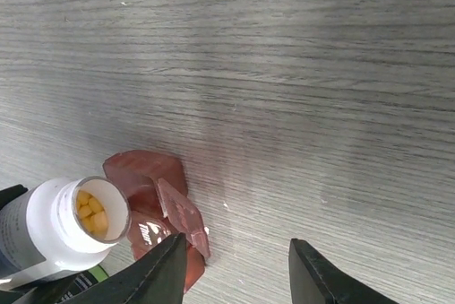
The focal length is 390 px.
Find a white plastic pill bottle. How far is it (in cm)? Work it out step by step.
Location: (32, 245)
Edge pixels: (34, 189), (63, 276)
Size in pixels = sqrt((63 - 34)^2 + (276 - 189)^2) = 92 px
Real size ≈ 4.6 cm
Depth = focal length * real size / size in pixels = 390 * 4.6 / 92 = 19.5 cm
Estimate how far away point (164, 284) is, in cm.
11.0
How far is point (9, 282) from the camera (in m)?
0.204
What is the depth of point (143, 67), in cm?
17.9
